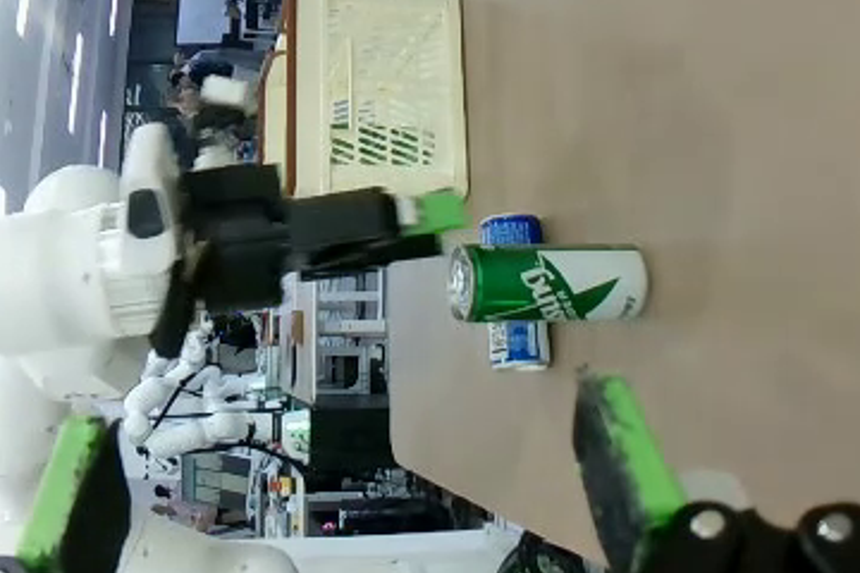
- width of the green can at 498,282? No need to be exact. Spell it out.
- five centimetres
